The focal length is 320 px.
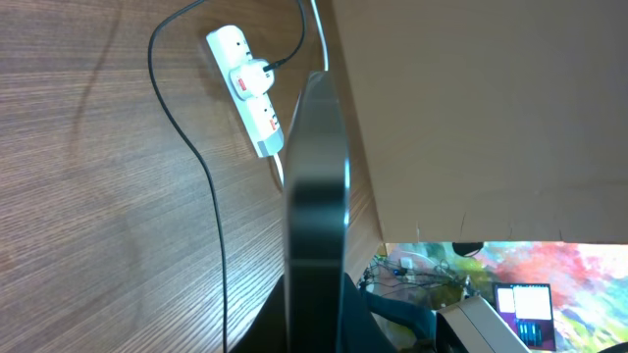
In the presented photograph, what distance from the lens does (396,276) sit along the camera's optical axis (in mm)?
2544

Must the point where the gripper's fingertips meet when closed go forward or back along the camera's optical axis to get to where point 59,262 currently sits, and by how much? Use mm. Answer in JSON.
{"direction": "forward", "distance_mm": 199}

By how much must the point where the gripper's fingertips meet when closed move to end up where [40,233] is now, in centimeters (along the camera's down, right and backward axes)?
(1.8, -24.7, -18.9)

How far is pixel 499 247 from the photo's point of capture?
2.194m

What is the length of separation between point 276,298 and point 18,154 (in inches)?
12.83

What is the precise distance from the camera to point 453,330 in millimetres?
140

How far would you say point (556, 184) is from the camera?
708 millimetres

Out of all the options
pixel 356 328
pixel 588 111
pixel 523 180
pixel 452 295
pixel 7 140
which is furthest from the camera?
pixel 452 295

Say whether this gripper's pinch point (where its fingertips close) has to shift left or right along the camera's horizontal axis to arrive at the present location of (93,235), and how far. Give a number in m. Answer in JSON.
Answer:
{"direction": "left", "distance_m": 0.223}

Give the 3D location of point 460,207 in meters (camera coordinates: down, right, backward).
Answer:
(0.079, 0.380, -0.827)

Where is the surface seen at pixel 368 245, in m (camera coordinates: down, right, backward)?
(0.189, 0.148, -0.878)

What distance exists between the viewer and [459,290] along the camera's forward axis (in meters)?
2.207

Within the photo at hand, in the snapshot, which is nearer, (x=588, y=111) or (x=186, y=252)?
(x=186, y=252)

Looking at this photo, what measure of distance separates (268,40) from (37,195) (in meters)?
0.433

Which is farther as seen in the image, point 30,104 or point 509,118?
point 509,118

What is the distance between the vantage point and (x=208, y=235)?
43.8cm

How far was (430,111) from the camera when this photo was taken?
78.0cm

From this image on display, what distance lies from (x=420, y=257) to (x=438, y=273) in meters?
0.170

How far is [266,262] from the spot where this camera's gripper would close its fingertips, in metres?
0.455

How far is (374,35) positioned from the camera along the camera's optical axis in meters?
0.781

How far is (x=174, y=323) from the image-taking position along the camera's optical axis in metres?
0.384

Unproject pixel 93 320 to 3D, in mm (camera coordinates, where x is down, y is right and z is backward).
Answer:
(142, -220, -313)

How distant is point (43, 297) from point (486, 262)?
98.87 inches

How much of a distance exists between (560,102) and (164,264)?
789 mm

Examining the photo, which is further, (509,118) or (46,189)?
(509,118)

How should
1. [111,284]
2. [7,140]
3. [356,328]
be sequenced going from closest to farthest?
[356,328] → [7,140] → [111,284]

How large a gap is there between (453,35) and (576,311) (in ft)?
7.746
